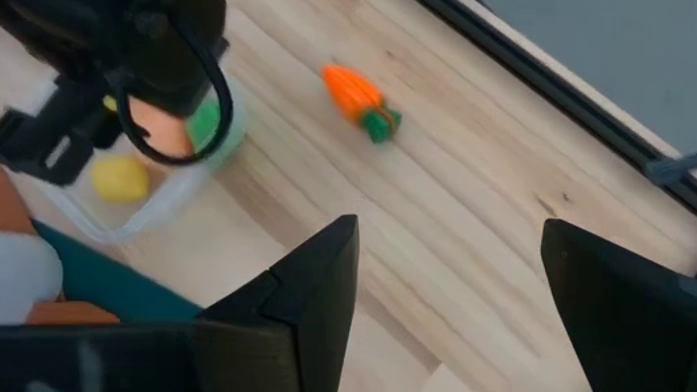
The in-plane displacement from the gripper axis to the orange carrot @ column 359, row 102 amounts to 53 mm left and 33 mm down.
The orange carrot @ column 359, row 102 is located 305 mm from the end effector's fingertips.
